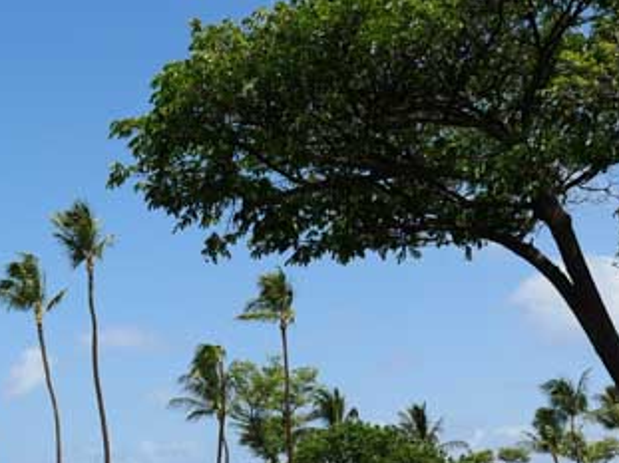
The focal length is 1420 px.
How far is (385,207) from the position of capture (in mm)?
17683

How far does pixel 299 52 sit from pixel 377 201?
272 centimetres

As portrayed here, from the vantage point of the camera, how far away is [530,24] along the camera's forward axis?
1640 centimetres

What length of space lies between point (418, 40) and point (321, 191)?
2769 mm

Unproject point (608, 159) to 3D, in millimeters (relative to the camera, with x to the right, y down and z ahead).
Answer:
(3320, -796, 16017)

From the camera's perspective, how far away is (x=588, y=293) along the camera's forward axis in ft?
55.3

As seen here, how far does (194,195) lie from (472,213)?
11.2ft

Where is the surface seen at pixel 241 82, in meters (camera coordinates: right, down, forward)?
(-0.77, -1.69, 16.06)

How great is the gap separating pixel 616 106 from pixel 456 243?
3.24 meters

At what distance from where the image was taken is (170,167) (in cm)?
1721

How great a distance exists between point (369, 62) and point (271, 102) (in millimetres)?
1256

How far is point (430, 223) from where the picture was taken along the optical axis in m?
17.9

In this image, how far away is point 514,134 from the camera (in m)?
16.5

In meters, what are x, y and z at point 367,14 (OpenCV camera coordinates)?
(0.62, -2.35, 15.49)

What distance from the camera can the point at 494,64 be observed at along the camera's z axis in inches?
658

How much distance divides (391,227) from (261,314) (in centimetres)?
5769

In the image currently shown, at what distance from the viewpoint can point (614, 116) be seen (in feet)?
53.8

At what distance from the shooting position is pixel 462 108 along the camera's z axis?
676 inches
